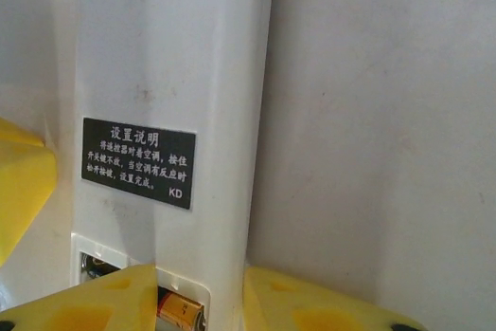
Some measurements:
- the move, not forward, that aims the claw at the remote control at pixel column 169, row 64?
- 0.7 centimeters to the left; 5.1 centimeters up
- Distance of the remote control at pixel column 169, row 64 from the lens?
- 8.5 centimeters
